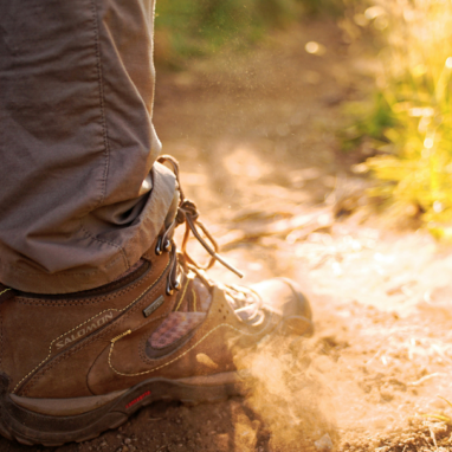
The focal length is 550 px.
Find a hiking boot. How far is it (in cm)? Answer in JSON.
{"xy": [120, 343], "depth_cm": 41.2}
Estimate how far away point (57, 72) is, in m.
0.318
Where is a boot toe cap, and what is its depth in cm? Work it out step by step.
Pixel: (288, 304)
Endpoints: (266, 281), (311, 333)
Apparent size = sqrt((311 - 266)^2 + (333 - 281)^2) = 69 px
Physical size: about 6.4 cm
Distance from the camera = focal length * physical size / apparent size = 550 * 6.4 / 69 = 51.0 cm
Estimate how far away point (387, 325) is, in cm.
55.9
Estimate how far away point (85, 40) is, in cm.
31.6
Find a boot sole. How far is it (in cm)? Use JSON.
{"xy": [89, 419], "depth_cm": 41.0}
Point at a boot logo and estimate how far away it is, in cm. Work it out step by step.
Pixel: (85, 330)
Endpoints: (57, 347), (113, 314)
Apparent size = sqrt((113 - 57)^2 + (347 - 314)^2) = 65 px
Physical size: about 4.7 cm
Distance from the camera = focal length * physical size / apparent size = 550 * 4.7 / 65 = 39.8 cm
